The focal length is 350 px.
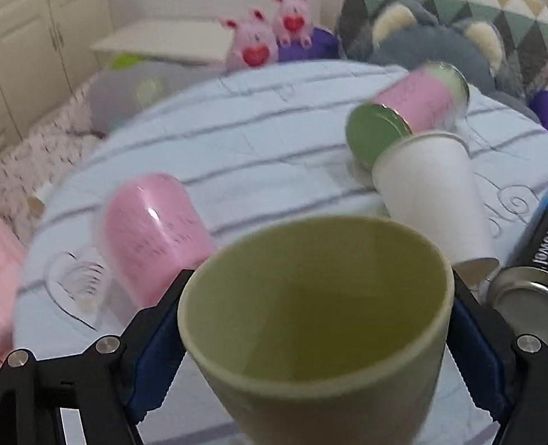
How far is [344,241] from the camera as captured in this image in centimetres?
12.1

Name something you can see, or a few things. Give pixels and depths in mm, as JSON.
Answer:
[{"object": "olive-green plastic cup", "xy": [324, 351], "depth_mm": 135}]

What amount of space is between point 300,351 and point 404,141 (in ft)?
0.453

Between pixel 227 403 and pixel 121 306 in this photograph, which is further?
pixel 121 306

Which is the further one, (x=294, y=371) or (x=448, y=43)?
(x=448, y=43)

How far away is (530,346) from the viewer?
0.214 ft

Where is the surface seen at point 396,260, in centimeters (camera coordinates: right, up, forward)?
(4.1, -1.4, 11.2)

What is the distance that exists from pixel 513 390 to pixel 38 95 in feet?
6.371

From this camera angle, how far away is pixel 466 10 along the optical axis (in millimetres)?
706

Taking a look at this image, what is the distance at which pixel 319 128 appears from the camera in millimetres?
313

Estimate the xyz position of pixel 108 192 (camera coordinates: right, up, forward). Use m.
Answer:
(-0.140, 0.021, 0.267)

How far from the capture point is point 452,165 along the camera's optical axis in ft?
0.608

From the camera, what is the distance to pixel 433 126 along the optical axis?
24.0 cm

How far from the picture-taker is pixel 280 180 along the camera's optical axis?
269 mm

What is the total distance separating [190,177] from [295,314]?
17.9cm

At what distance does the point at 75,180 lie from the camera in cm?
28.1

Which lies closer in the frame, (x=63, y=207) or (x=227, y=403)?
(x=227, y=403)

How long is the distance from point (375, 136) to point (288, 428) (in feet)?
0.714
